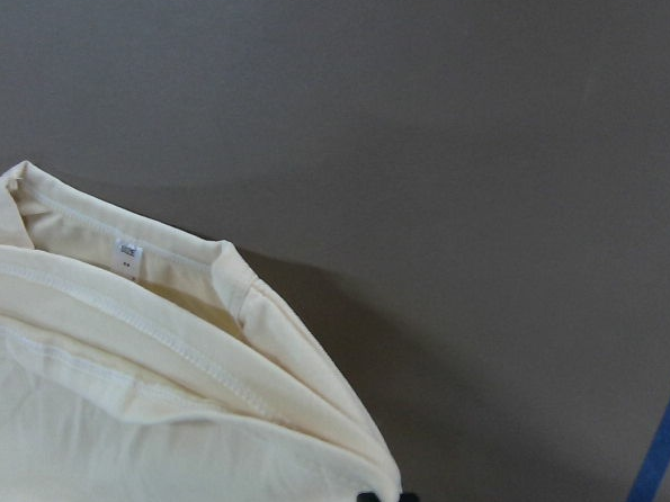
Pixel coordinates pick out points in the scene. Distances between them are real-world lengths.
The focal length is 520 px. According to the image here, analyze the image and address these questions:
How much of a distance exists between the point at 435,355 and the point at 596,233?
89 mm

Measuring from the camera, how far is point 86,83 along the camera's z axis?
0.264 meters

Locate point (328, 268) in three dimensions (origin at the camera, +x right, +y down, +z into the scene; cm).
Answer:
(-0.3, 0.8, 25.0)

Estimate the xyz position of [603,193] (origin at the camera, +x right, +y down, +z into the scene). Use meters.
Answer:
(0.112, -0.024, 0.216)

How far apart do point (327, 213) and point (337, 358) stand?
2.83 inches

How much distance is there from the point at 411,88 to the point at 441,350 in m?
0.121

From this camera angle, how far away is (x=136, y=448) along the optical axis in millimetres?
242

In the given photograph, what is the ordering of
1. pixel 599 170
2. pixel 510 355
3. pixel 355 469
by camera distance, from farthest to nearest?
pixel 510 355 > pixel 599 170 > pixel 355 469

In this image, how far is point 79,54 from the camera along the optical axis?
10.30 inches

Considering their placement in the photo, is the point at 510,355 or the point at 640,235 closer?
the point at 640,235

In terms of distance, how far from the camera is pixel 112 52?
0.844 ft

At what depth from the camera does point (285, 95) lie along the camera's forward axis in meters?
0.241

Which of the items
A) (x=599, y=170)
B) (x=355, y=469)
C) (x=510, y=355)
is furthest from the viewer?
(x=510, y=355)

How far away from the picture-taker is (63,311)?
0.819 feet

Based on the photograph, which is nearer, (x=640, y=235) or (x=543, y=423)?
(x=640, y=235)

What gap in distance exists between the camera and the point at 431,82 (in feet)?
0.737

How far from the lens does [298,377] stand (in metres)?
0.198

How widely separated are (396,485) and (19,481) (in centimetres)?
22.9

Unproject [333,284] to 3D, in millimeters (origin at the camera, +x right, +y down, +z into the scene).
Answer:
(-1, 16, 251)

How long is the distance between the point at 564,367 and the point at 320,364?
11.5 cm

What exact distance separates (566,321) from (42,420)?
0.261 metres

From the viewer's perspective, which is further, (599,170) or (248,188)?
(248,188)

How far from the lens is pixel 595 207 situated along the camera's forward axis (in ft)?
0.715
